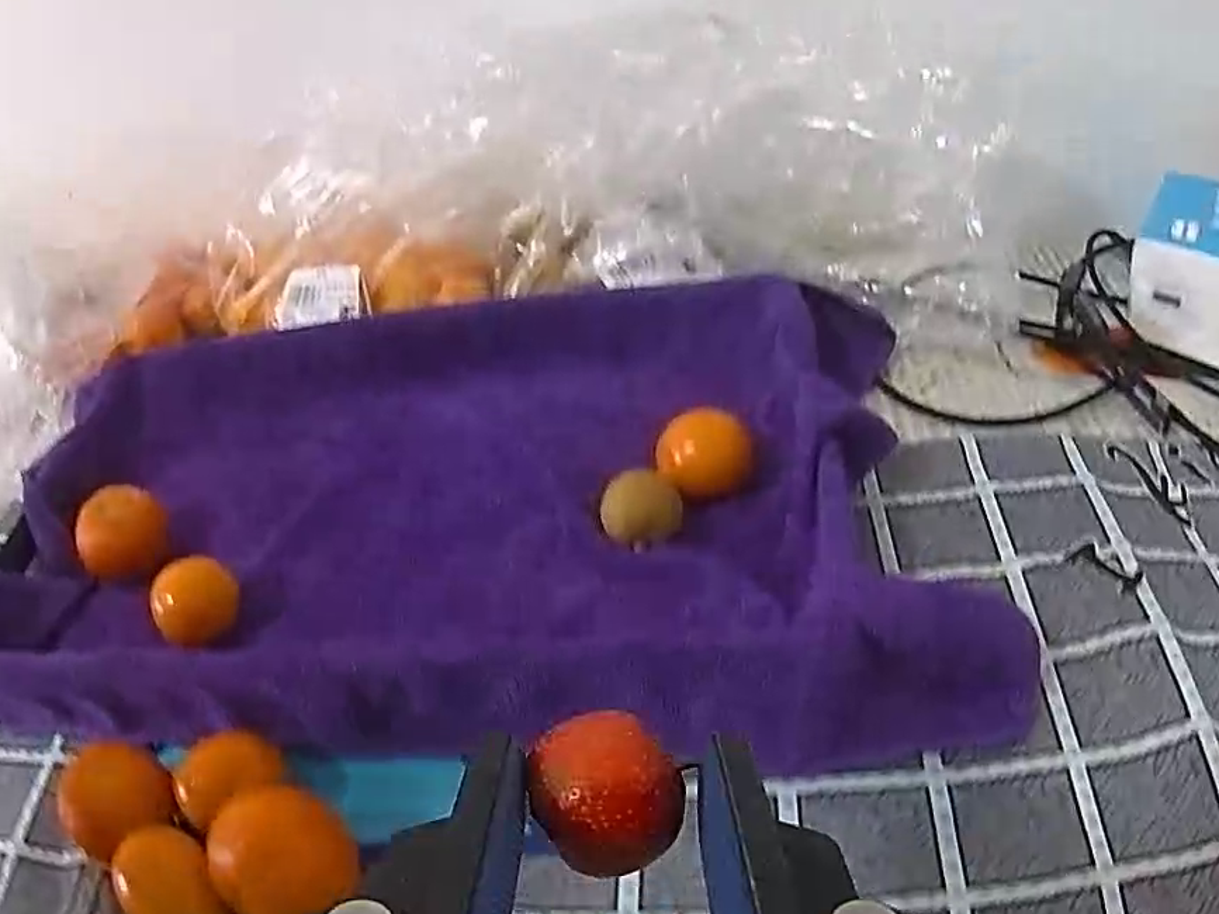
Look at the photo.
### Does the red fruit fit in 3.7 cm of space side to side? True or false?
true

### Pick the nearer of the purple towel and the red fruit.
Going with the red fruit.

### The purple towel at column 401, row 480 from the orange at column 284, row 861, distance, in centimetres? A rough figure will do.
Looks like 18 cm.

